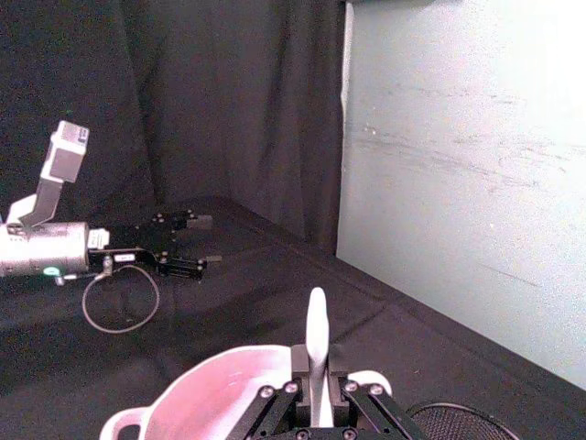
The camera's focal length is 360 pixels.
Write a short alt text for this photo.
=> A gripper holds a pale, slender object upright over a pinkish-white container, with another robot arm at the left.
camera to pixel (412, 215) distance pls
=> 34.7 inches
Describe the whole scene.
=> A black gripper in the foreground holds a white, rounded-tipped object above a pinkish-white container with a looped handle. Another robot arm with a black gripper and a looping cable reaches in from the left over a dark cloth surface. Black curtains hang behind it, a pale scuffed panel stands on the right, and part of a dark mesh object shows at the bottom edge.
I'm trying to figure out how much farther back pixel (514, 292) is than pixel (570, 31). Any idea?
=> 6.4 inches
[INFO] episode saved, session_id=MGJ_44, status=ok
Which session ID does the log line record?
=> The session ID recorded is MGJ_44.
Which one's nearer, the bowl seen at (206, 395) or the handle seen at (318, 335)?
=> the handle
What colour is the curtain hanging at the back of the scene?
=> The curtain is black.
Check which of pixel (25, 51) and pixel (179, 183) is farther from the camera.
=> pixel (179, 183)
